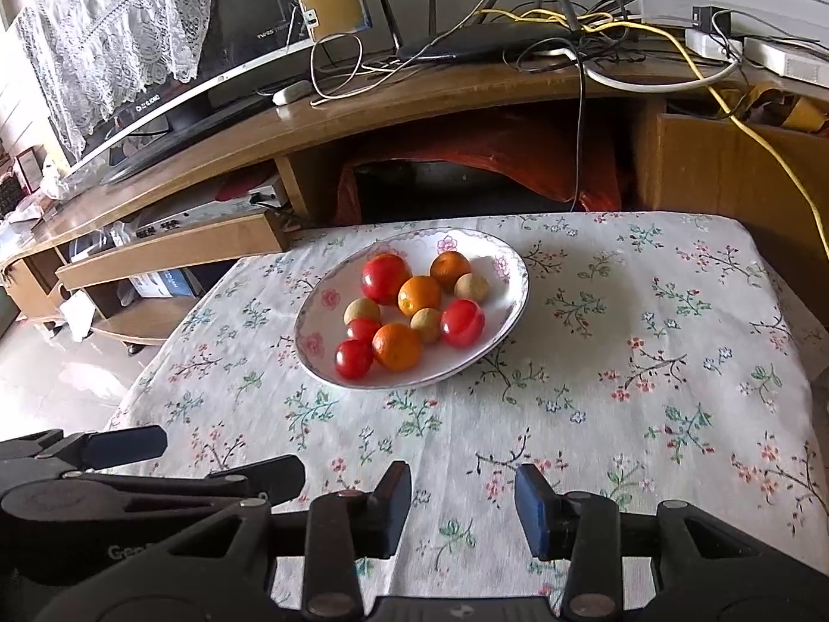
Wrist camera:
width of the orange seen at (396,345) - 3.3 centimetres
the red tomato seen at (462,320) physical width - 3.0 centimetres
